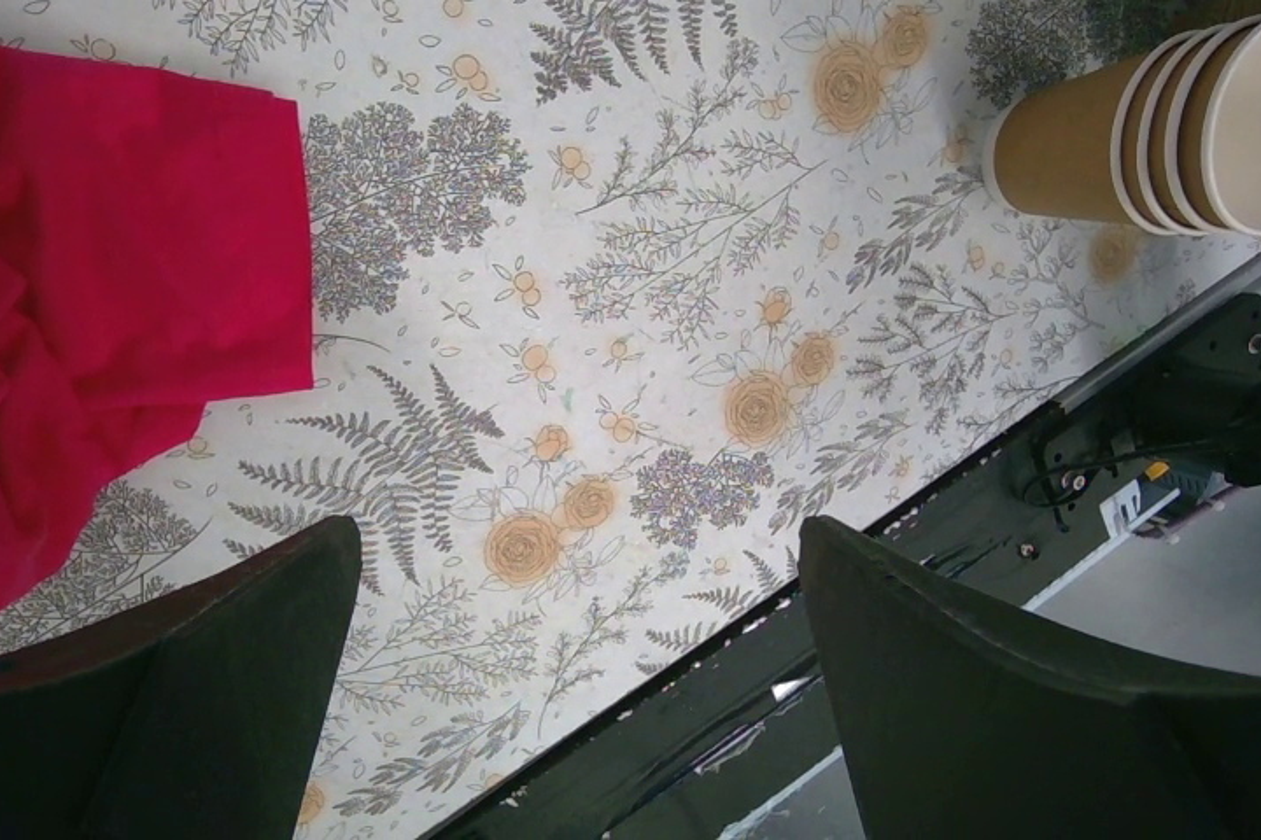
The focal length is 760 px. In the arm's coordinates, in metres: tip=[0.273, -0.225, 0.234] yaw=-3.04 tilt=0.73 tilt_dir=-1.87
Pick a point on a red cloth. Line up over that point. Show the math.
Red cloth: at (81, 240)
Spot straight below the gripper: (434, 372)
Gap right in the picture ≈ -0.133 m
Gap up in the picture ≈ 0.059 m
Picture right, in the arm's axes = (cos(yaw), sin(yaw)) = (cos(-3.04), sin(-3.04)) = (-0.995, -0.101)
Picture up, in the arm's axes = (-sin(yaw), cos(yaw)) = (0.101, -0.995)
Move = gap right * picture right + gap up * picture up = -0.133 * (-0.995, -0.101) + 0.059 * (0.101, -0.995) = (0.138, -0.045) m
Goal = tip + move = (0.273, -0.225) + (0.138, -0.045) = (0.411, -0.270) m
Distance to move = sqrt(0.138^2 + (-0.045)^2) = 0.145 m
Already lined up (within 0.02 m)? 0.145 >= 0.02, so no
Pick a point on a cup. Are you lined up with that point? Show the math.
Cup: at (1258, 104)
Spot straight below the gripper: (434, 372)
Gap right in the picture ≈ 0.315 m
Gap up in the picture ≈ 0.115 m
Picture right, in the arm's axes = (cos(yaw), sin(yaw)) = (cos(-3.04), sin(-3.04)) = (-0.995, -0.101)
Picture up, in the arm's axes = (-sin(yaw), cos(yaw)) = (0.101, -0.995)
Move = gap right * picture right + gap up * picture up = 0.315 * (-0.995, -0.101) + 0.115 * (0.101, -0.995) = (-0.302, -0.146) m
Goal = tip + move = (0.273, -0.225) + (-0.302, -0.146) = (-0.029, -0.371) m
Distance to move = sqrt((-0.302)^2 + (-0.146)^2) = 0.335 m
Lined up (within 0.02 m)? 0.335 >= 0.02, so no
